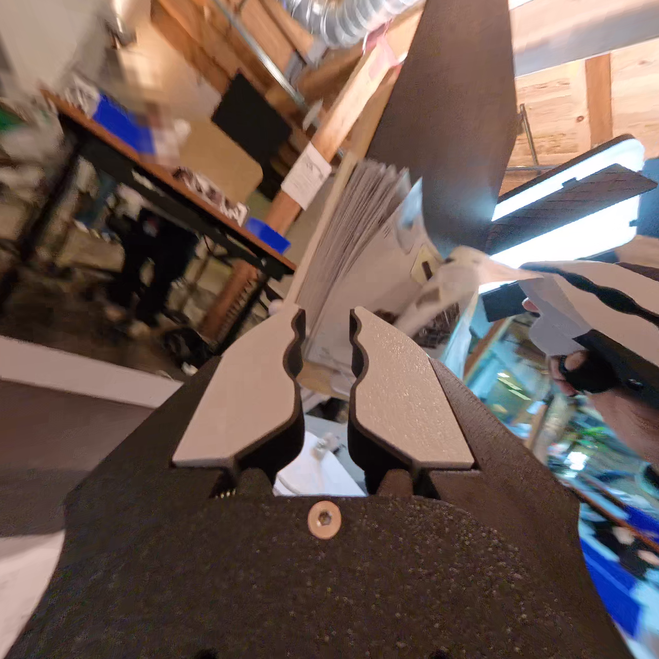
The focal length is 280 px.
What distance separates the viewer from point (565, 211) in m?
0.358

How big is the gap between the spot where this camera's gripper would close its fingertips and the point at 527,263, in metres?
0.153

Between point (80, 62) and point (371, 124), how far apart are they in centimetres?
465.1

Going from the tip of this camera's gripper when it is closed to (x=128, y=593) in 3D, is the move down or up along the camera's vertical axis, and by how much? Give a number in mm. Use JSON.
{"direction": "down", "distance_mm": 48}

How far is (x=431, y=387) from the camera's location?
0.270 feet

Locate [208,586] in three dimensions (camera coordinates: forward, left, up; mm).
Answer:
(41, 18, -38)

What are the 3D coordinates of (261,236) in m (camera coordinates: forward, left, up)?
(1.640, 0.406, 0.551)

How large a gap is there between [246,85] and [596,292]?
1.443 m

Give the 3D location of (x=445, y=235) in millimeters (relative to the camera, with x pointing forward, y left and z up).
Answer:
(286, -120, 98)

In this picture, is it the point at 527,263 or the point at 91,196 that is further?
the point at 91,196

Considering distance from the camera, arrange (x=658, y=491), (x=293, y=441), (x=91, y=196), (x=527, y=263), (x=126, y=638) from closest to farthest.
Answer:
1. (x=126, y=638)
2. (x=293, y=441)
3. (x=527, y=263)
4. (x=658, y=491)
5. (x=91, y=196)

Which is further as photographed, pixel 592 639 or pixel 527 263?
pixel 527 263

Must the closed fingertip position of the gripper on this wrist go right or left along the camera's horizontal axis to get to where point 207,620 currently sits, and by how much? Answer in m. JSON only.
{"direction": "left", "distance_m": 0.016}

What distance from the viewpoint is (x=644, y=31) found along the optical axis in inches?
48.19

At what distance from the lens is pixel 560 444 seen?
472.5 cm

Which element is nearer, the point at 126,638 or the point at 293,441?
the point at 126,638

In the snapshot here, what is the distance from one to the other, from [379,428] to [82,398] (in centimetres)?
30.7

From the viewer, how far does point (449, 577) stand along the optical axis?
0.043 metres

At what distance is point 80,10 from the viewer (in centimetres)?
265.5

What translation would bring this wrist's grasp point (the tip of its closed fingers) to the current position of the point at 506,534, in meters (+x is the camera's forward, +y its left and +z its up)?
(-0.092, -0.034, -0.047)

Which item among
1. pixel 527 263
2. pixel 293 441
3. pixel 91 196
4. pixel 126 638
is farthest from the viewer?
pixel 91 196

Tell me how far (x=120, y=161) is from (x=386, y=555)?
1451mm

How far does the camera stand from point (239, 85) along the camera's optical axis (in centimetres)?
111.9

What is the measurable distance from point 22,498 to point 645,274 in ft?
1.363

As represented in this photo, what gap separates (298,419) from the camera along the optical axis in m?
0.073

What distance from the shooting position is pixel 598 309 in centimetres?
17.1

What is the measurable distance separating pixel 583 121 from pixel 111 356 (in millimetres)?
3728
